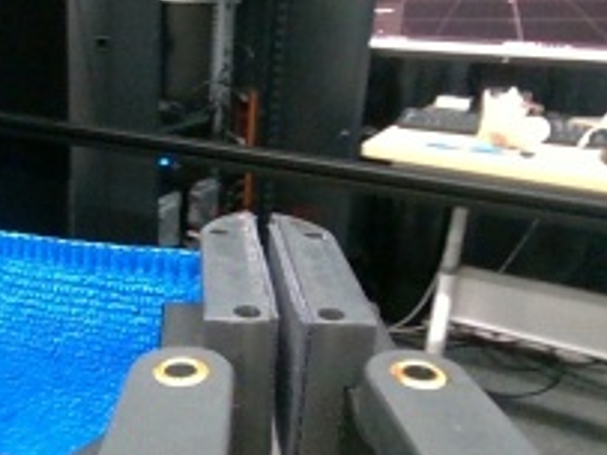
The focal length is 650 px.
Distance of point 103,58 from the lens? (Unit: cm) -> 151.5 centimeters
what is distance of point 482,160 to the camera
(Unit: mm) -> 1107 millimeters
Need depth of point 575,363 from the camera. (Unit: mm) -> 1956 millimeters
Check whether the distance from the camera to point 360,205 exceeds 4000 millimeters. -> No
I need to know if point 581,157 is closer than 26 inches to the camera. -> No
